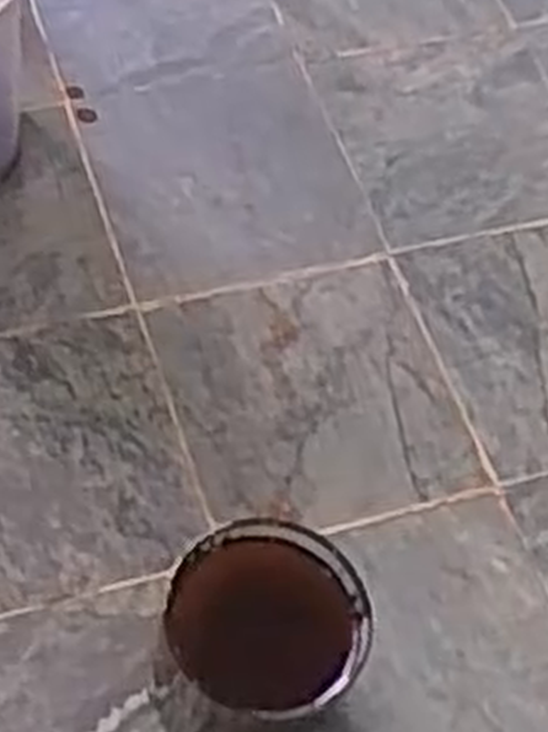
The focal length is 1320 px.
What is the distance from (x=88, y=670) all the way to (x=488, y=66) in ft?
1.528

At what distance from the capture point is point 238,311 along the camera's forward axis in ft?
2.371

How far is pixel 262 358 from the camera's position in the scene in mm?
708

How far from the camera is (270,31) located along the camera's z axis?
84.3 centimetres

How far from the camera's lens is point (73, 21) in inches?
32.36

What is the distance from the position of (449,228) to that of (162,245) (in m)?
0.171

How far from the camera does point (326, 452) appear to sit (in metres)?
0.684

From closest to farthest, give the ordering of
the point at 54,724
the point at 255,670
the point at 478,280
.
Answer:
the point at 255,670, the point at 54,724, the point at 478,280

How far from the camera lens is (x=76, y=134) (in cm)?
77.2

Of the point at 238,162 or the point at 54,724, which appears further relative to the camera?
the point at 238,162

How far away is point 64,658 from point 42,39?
0.391 meters

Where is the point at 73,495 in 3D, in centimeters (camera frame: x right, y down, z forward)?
(-10.0, 6.4, 65.1)

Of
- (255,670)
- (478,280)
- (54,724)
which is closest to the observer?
(255,670)

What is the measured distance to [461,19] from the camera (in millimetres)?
871

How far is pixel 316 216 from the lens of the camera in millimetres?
765

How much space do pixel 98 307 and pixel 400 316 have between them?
166 millimetres

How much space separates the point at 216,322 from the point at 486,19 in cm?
30.8

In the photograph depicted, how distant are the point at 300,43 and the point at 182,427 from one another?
0.295m

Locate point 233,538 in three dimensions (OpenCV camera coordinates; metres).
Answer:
(-0.017, 0.072, 0.557)

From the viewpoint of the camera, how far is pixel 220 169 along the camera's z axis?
0.769 metres

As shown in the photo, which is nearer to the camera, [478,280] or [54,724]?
[54,724]

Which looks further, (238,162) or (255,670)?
(238,162)

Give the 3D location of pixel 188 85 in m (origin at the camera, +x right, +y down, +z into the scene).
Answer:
(-0.053, -0.172, 0.805)
